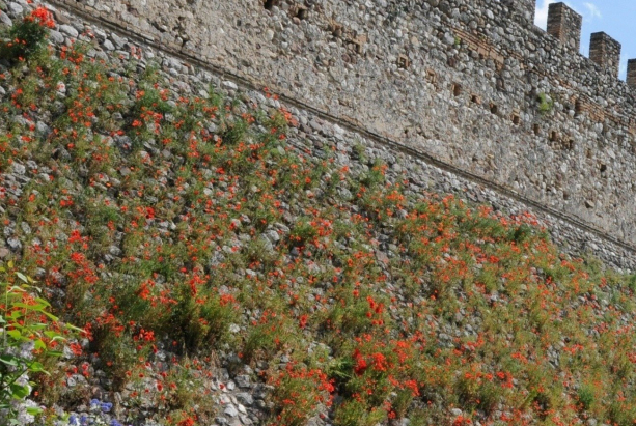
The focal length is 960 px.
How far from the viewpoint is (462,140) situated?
15.7 metres

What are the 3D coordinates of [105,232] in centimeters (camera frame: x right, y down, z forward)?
(-211, 20, 950)

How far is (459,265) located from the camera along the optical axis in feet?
44.7

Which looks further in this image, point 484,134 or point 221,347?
point 484,134

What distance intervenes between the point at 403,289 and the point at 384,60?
153 inches

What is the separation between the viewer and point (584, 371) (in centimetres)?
1429

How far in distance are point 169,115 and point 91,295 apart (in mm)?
3128

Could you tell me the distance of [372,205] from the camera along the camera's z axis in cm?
1312

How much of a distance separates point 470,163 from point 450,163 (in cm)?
55

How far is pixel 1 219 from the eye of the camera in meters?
8.84

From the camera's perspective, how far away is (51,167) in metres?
9.67

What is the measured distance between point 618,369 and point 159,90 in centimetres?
862

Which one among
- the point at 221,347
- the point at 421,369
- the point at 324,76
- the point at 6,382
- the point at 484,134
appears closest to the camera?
the point at 6,382

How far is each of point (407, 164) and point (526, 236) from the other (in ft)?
8.88

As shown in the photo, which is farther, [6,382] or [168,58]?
[168,58]

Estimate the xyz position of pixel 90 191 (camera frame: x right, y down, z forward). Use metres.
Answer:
(-2.32, -0.22, 9.82)

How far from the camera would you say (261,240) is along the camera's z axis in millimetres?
11005

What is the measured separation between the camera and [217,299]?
9.77 meters

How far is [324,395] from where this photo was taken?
10008mm

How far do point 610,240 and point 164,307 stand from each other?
11.9m

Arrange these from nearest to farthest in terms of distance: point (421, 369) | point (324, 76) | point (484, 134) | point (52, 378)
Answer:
point (52, 378)
point (421, 369)
point (324, 76)
point (484, 134)

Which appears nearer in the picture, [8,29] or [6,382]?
[6,382]

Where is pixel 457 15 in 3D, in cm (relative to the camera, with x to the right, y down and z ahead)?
(224, -319, 1572)
